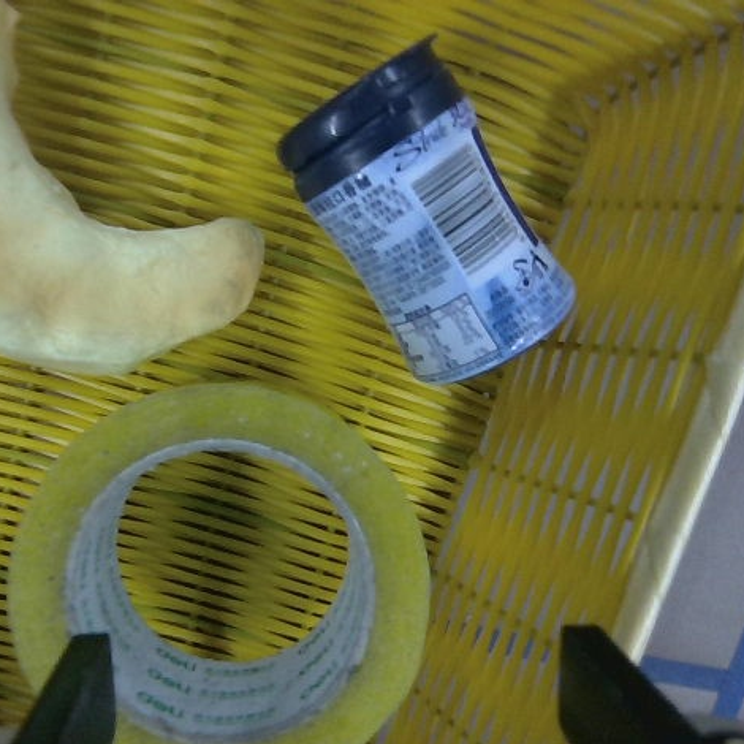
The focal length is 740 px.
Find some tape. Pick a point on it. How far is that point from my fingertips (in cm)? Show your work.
Where the fingertips would meet: at (331, 645), depth ~ 16.0 cm
Tape: at (314, 700), depth ~ 19.8 cm
Ahead = object depth - fingertip depth = 19.8 - 16.0 = 3.8 cm
Right of the fingertips ~ -0.2 cm
Down from the fingertips ~ 2.9 cm
Total distance = sqrt(ahead**2 + right**2 + down**2) = sqrt(3.8**2 + (-0.2)**2 + 2.9**2) = 4.8 cm
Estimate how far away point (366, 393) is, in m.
0.240
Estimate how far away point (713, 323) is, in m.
0.172
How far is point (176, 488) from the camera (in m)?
0.247
